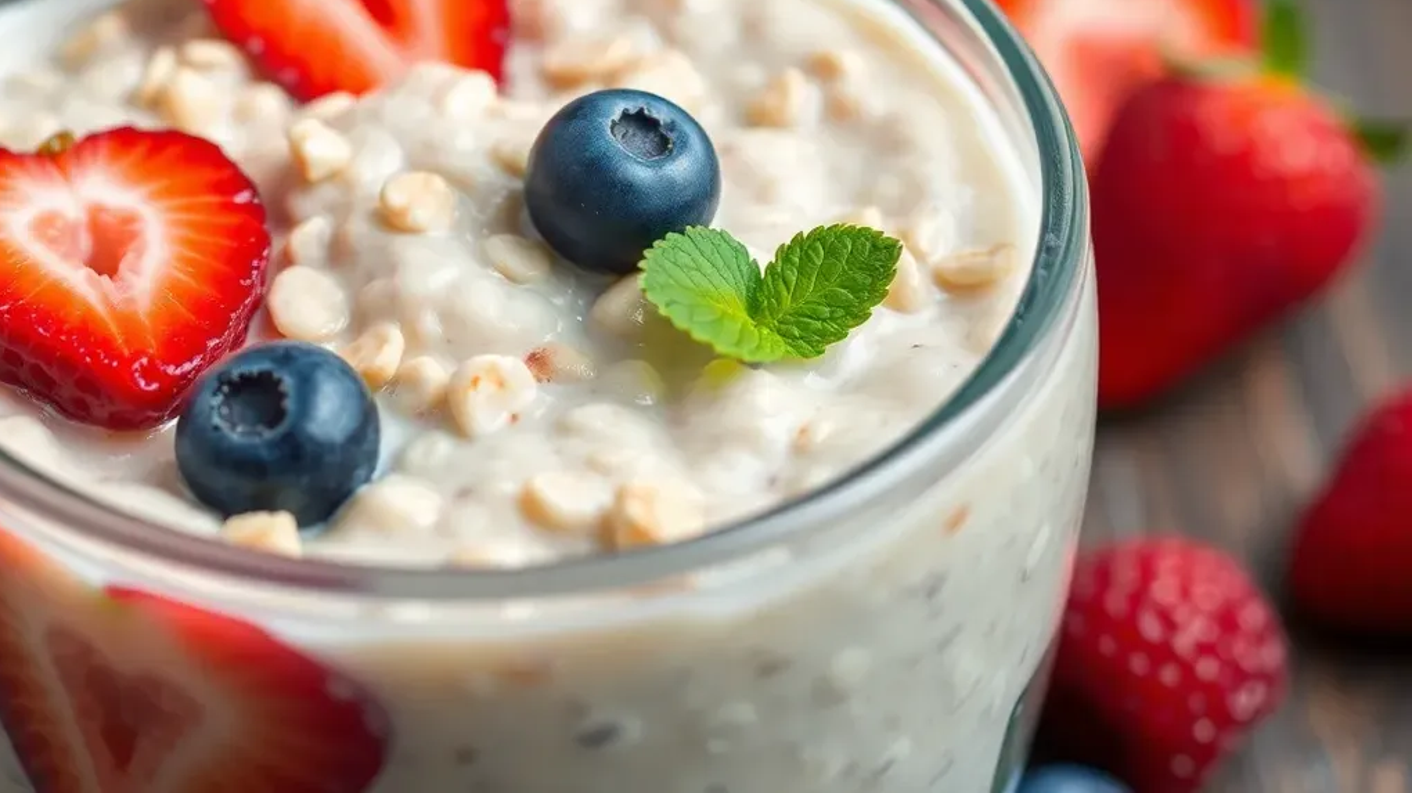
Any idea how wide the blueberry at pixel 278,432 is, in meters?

0.014 m.

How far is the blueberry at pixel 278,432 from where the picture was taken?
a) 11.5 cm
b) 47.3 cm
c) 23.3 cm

c)

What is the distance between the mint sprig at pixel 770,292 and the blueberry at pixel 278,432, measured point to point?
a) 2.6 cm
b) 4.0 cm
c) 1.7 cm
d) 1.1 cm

b)

